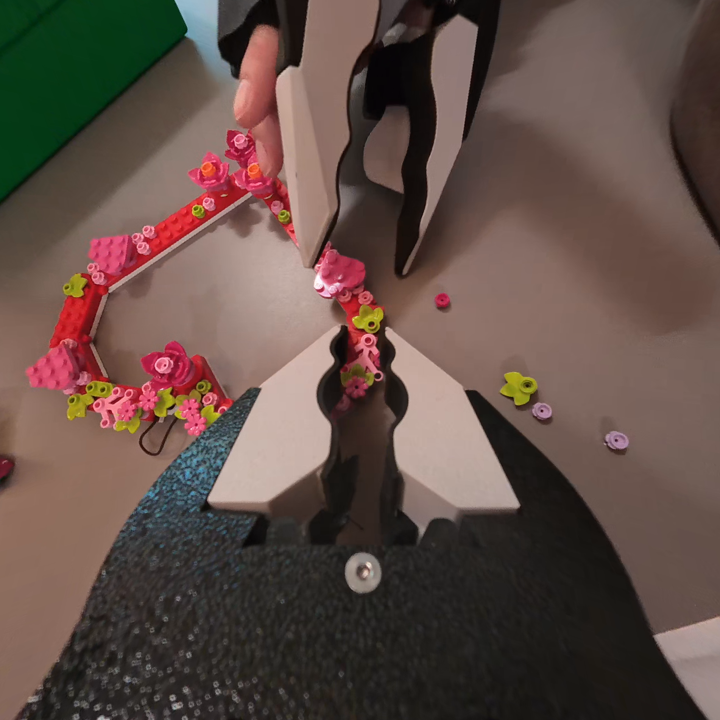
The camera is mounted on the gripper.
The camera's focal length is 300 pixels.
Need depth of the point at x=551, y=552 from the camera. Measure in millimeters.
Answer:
56
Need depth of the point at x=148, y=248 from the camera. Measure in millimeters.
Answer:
185
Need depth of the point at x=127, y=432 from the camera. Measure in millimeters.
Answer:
168
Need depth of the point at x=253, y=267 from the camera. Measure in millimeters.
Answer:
184
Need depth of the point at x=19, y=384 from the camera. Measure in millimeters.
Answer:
185
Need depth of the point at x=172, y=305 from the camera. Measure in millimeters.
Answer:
185
